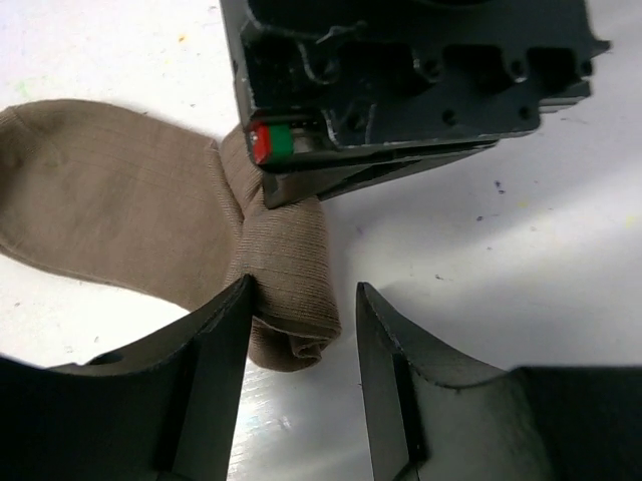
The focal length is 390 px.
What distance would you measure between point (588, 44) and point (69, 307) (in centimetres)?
21.7

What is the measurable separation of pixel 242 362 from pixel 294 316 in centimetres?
2.4

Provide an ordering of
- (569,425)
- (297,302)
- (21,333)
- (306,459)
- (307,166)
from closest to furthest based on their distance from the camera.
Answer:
(569,425), (307,166), (297,302), (306,459), (21,333)

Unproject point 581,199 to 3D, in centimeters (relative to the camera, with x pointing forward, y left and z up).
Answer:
(16.4, -11.1, 1.8)

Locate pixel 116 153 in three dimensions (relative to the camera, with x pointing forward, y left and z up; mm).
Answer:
(192, 100, 44)

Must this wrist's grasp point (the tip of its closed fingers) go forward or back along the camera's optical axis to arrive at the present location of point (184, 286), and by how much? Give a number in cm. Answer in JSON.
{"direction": "forward", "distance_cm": 3.0}

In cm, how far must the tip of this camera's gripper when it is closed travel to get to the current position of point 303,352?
2.5

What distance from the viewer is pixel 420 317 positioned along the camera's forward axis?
16.6cm

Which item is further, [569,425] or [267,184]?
[267,184]

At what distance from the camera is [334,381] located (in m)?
0.166

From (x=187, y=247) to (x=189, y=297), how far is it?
0.023 m

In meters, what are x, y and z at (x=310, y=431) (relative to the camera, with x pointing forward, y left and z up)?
(0.165, 0.004, -0.079)

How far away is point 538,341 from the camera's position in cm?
15.9

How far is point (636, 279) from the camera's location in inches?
6.19

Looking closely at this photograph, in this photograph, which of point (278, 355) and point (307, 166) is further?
point (278, 355)

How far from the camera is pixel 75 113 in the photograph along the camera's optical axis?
0.632 feet

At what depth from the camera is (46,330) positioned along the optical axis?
0.186m

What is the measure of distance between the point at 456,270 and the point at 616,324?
2.57 inches

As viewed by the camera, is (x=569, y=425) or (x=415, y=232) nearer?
(x=569, y=425)

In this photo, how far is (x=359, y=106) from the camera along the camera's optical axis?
0.066m

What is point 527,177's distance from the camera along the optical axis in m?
0.168

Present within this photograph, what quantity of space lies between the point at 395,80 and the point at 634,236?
0.490 feet

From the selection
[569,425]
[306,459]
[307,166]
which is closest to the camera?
[569,425]

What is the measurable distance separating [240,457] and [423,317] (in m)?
0.099

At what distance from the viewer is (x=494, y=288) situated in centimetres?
16.4

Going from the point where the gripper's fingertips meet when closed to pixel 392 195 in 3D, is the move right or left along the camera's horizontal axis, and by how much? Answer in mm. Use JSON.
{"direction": "right", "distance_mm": 38}

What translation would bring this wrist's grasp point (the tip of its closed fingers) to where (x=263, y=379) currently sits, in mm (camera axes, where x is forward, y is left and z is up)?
(21, 18, -41)
